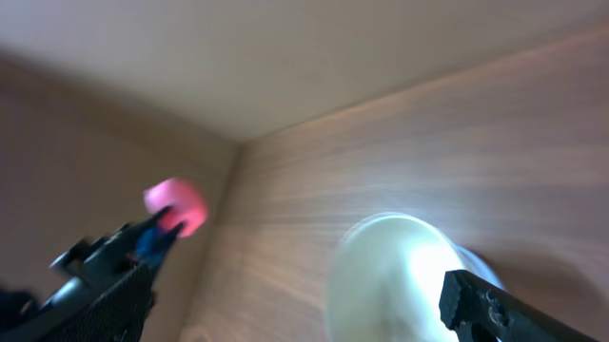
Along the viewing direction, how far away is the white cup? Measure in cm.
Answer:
36.7
